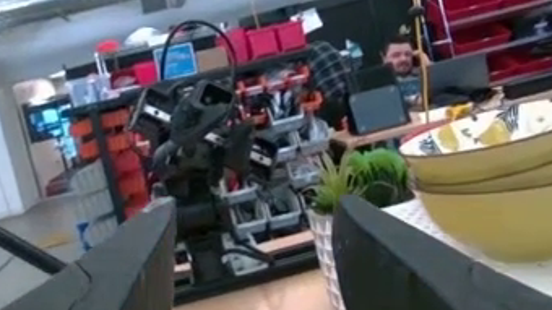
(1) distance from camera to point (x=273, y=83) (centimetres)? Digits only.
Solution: 237.2
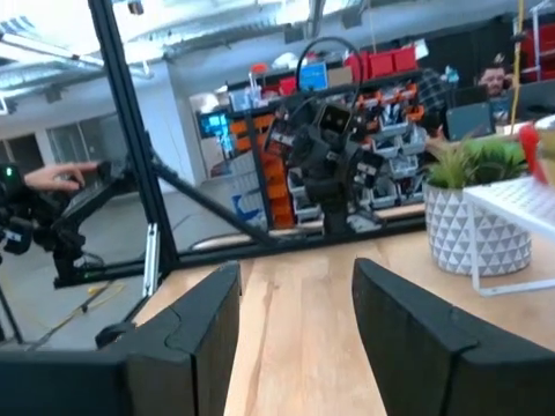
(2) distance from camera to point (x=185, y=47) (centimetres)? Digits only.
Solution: 452.9
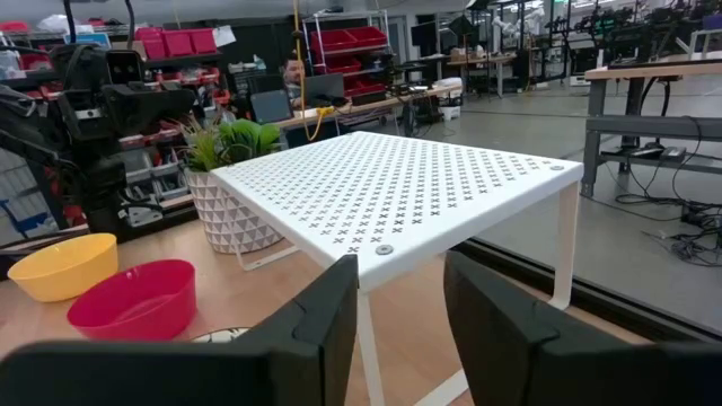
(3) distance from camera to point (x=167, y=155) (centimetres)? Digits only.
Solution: 208.7
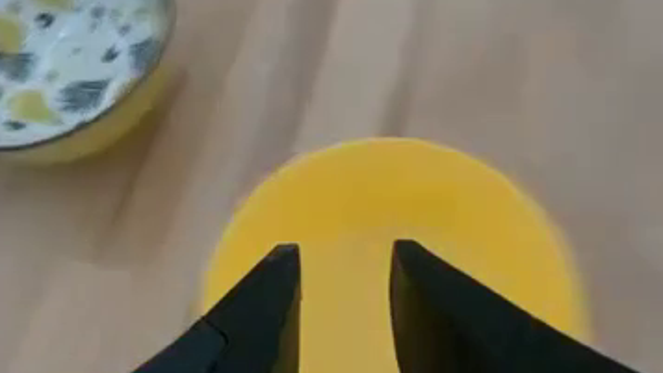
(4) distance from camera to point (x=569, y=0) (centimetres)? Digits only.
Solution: 30.5
